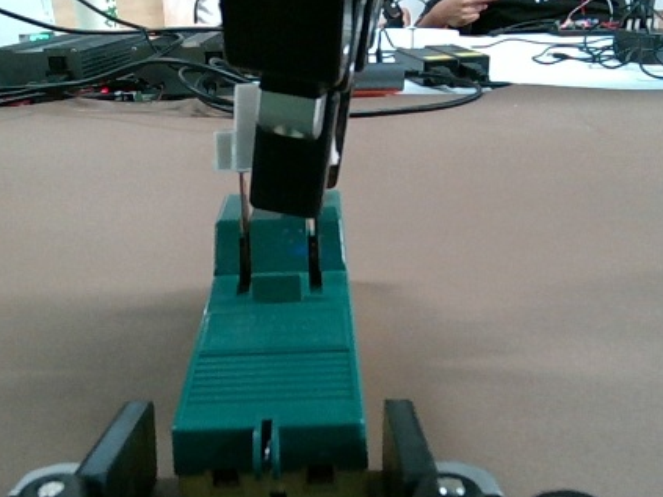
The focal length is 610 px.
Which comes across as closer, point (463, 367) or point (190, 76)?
point (463, 367)

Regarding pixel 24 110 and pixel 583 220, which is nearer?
pixel 583 220

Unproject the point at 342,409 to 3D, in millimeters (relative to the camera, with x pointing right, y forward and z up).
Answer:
(2, 138, -36)

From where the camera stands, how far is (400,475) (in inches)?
4.88

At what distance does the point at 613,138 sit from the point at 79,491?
0.438 m

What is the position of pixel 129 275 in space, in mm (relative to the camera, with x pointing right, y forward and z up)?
(-89, 265, -12)

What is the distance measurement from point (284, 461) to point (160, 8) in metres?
1.094

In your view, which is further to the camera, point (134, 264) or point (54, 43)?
point (54, 43)

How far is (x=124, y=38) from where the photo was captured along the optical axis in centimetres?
72.9

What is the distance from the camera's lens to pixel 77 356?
0.209m

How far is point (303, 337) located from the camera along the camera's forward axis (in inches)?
6.40

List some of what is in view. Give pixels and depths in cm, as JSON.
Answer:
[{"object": "load switch", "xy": [271, 384], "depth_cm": 14.7}]

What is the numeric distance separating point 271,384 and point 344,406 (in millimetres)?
19

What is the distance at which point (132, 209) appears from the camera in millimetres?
340

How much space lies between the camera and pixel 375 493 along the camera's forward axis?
153 millimetres

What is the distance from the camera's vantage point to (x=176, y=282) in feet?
0.846

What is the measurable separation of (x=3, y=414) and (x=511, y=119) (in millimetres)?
446

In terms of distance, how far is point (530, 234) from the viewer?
29.5cm
